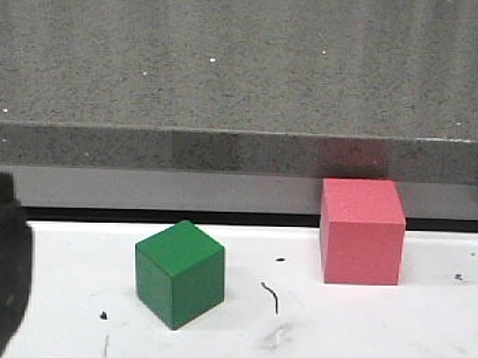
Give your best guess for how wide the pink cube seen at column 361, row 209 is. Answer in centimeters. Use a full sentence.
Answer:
The estimated width of the pink cube seen at column 361, row 209 is 6.5cm.
